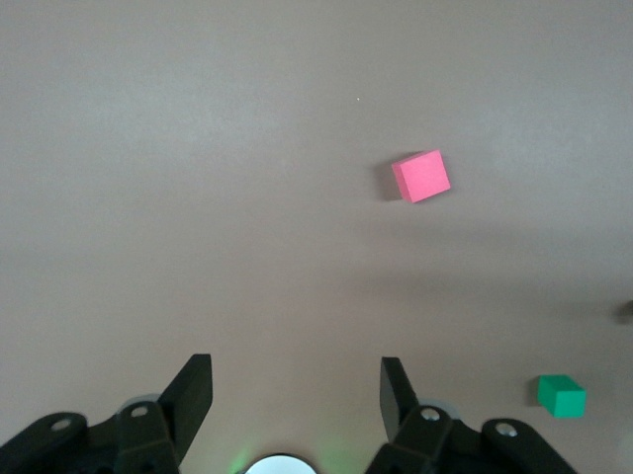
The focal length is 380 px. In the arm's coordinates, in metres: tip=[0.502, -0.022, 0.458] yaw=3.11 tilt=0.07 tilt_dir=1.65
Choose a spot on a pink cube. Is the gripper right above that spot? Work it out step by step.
Pink cube: pixel (420, 173)
Going straight down, the gripper lands at: (311, 235)
Offset right in the image: about 0.159 m
Offset up in the image: about 0.094 m
Image right, in the arm's axes = (cos(yaw), sin(yaw)) = (cos(3.11), sin(3.11)) = (-1.000, 0.032)
Image up, in the arm's axes = (-sin(yaw), cos(yaw)) = (-0.032, -1.000)
Move = offset right * image right + offset up * image up = 0.159 * (-1.000, 0.032) + 0.094 * (-0.032, -1.000) = (-0.162, -0.089) m
Target = tip + move = (0.502, -0.022) + (-0.162, -0.089) = (0.340, -0.111) m
Length of the move = sqrt((-0.162)^2 + (-0.089)^2) = 0.185 m
Lined up (within 0.02 m)? 0.185 >= 0.02, so no
